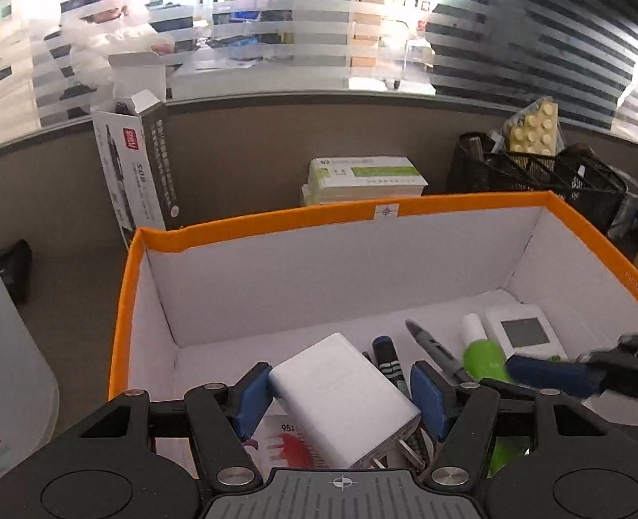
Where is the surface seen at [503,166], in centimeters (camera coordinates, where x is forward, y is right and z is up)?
(29.6, 16.6, 8.7)

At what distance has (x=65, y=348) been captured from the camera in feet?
0.80

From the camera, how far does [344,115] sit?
311mm

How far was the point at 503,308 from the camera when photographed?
0.26m

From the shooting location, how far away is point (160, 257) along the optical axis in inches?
7.37

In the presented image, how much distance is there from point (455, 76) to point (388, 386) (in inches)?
12.01

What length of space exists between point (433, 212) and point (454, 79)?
18.1 centimetres

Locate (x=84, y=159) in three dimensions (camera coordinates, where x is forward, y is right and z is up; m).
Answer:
(0.281, -0.218, 0.095)

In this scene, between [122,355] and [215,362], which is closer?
[122,355]

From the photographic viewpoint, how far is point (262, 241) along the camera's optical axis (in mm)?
200

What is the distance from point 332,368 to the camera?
13.9cm

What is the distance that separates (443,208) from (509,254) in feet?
0.31

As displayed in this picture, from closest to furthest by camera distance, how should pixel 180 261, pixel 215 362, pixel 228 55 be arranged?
pixel 180 261, pixel 215 362, pixel 228 55

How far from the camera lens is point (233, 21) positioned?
25.0cm

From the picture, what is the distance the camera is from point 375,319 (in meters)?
0.27

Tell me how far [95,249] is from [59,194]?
7.3 cm

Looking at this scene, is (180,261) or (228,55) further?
(228,55)

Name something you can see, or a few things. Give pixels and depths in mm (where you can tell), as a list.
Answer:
- black marker (390, 366)
- orange-rimmed box (466, 202): 222 mm
- white charger (343, 401): 128 mm
